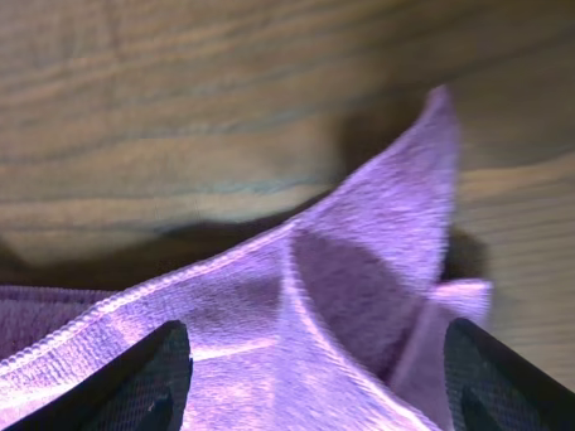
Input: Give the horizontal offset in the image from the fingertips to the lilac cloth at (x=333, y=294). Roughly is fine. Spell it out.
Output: right by seven millimetres
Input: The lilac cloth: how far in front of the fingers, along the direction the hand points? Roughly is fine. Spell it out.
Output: forty millimetres
